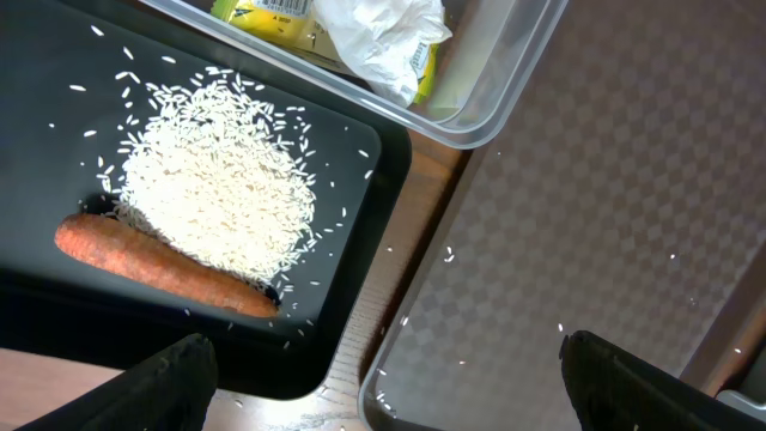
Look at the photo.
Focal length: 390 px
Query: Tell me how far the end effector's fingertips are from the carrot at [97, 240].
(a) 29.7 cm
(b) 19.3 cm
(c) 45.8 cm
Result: (b) 19.3 cm
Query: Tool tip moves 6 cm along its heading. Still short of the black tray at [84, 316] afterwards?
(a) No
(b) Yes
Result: (b) Yes
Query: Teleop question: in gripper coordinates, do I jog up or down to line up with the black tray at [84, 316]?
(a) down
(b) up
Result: (a) down
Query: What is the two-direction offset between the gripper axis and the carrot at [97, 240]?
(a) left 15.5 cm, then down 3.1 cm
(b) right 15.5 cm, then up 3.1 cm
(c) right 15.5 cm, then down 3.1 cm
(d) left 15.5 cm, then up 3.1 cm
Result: (a) left 15.5 cm, then down 3.1 cm
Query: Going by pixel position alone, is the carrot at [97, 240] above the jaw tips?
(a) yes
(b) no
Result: (a) yes
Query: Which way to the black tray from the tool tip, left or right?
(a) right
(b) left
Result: (b) left
